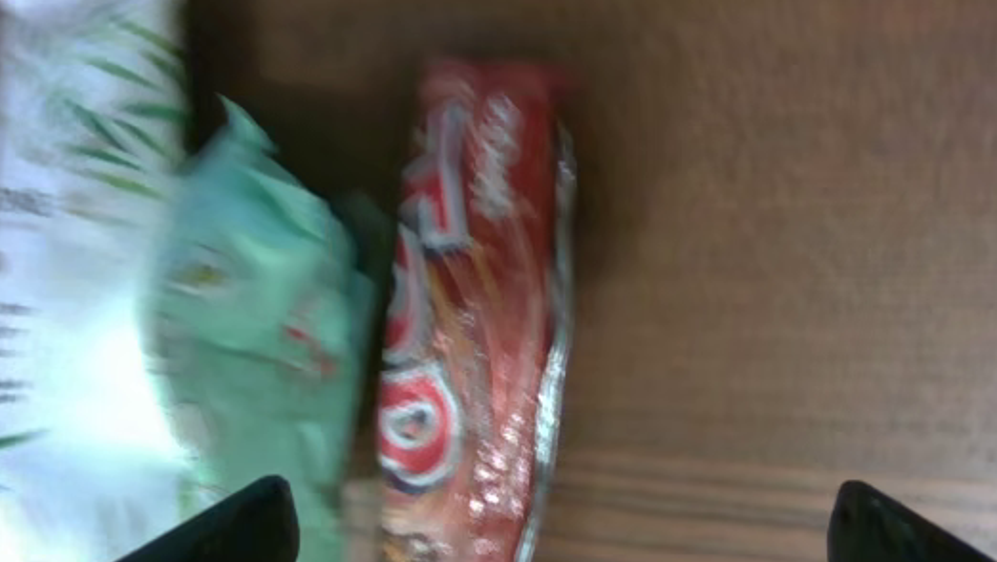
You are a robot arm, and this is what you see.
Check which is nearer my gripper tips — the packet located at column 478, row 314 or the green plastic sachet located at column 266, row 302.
the packet
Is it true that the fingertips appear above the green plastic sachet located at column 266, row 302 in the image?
no
